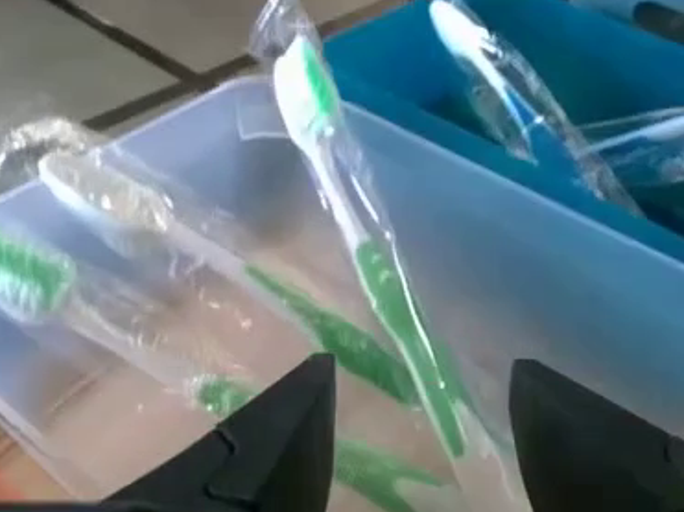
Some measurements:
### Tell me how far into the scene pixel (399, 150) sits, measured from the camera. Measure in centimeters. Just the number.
18.2

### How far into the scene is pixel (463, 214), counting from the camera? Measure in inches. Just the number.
7.0

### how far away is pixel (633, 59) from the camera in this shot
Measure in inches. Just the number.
9.9

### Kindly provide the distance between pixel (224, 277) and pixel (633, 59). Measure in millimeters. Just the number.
205

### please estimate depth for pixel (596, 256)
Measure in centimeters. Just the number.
15.8

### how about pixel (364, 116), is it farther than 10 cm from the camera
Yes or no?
Yes.

